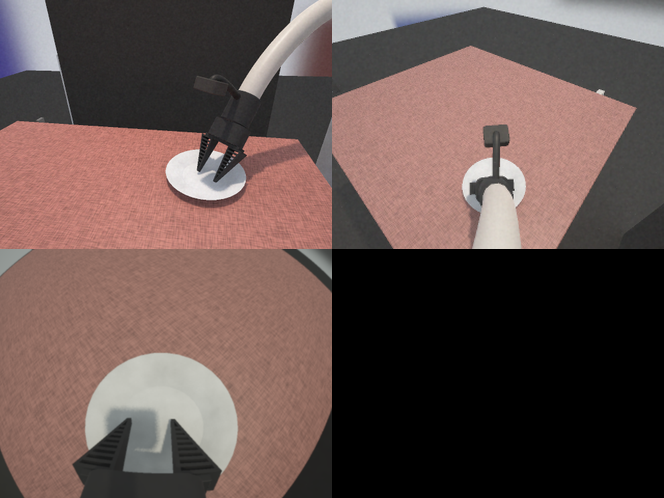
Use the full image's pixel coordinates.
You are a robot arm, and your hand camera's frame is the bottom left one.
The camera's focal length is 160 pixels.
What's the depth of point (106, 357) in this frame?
It's roughly 204 millimetres from the lens.
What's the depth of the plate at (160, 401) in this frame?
It's roughly 182 millimetres from the lens.
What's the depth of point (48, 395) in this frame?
It's roughly 186 millimetres from the lens.
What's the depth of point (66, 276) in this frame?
It's roughly 268 millimetres from the lens.
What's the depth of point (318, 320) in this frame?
It's roughly 240 millimetres from the lens.
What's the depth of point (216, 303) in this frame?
It's roughly 236 millimetres from the lens.
